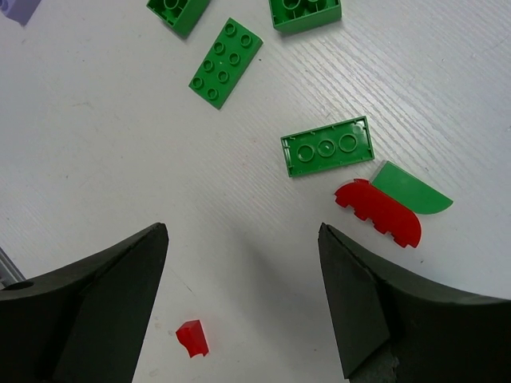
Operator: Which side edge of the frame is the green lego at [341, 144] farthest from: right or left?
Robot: left
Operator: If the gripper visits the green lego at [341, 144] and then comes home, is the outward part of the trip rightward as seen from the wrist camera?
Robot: yes
